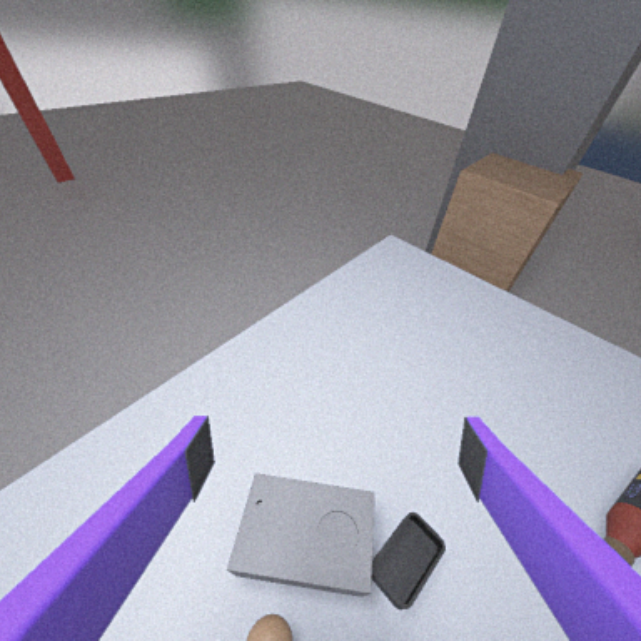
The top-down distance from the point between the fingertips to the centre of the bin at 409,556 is 10.2 centimetres.
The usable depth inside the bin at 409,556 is 2.0 centimetres.
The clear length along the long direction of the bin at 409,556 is 7.2 centimetres.
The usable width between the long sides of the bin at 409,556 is 4.3 centimetres.
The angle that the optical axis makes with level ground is 47°.
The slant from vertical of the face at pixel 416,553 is 90°.
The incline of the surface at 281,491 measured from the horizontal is 0°.
